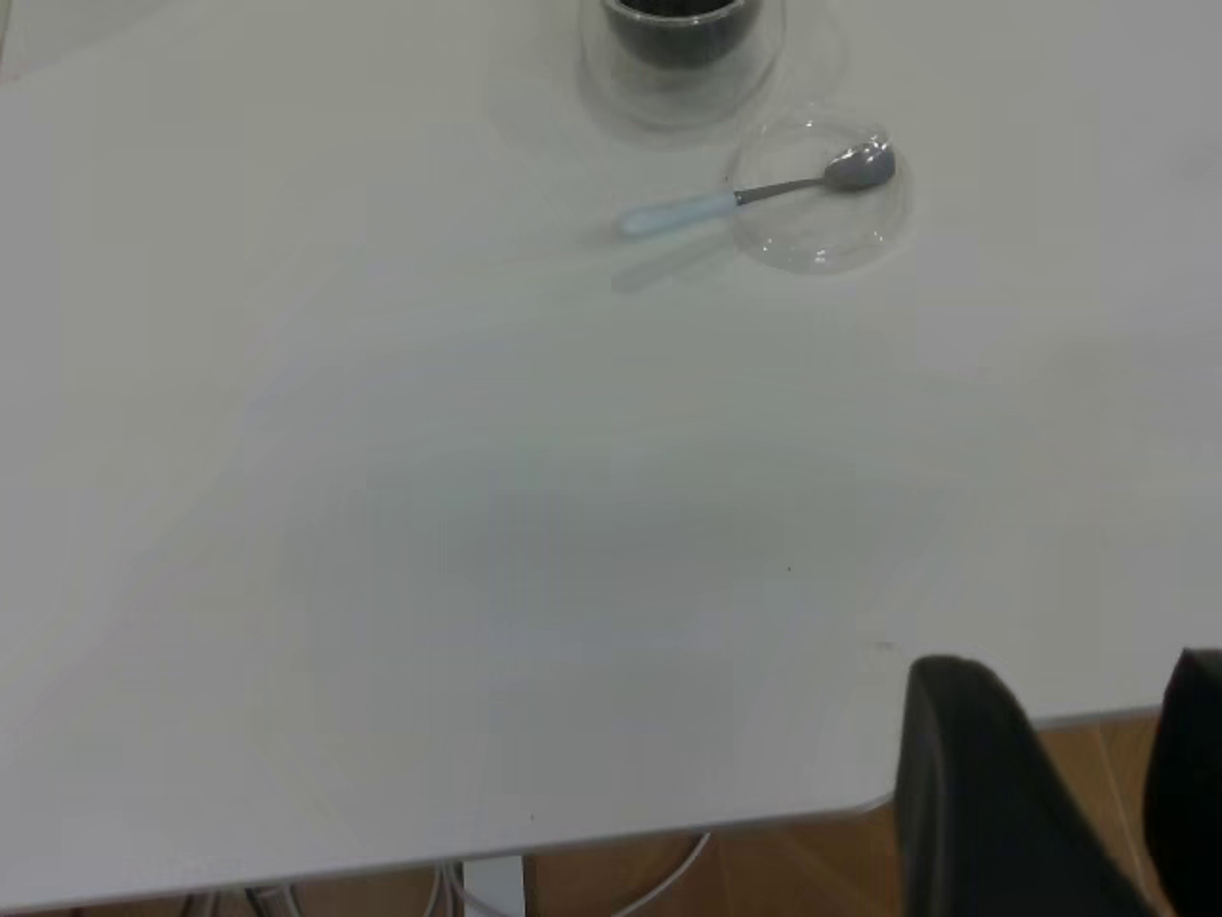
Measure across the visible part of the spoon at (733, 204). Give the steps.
Physical size ≈ 13.3 cm
Edge pixels: (628, 236), (895, 156)
Apparent size = sqrt((895 - 628)^2 + (236 - 156)^2) = 279 px
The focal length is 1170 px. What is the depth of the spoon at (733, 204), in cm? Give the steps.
Depth = focal length * physical size / apparent size = 1170 * 13.3 / 279 = 55.8 cm
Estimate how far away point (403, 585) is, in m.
0.492
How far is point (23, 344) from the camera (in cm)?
56.2
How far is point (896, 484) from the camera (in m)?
0.492
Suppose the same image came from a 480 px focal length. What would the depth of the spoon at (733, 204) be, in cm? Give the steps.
Depth = focal length * physical size / apparent size = 480 * 13.3 / 279 = 22.9 cm
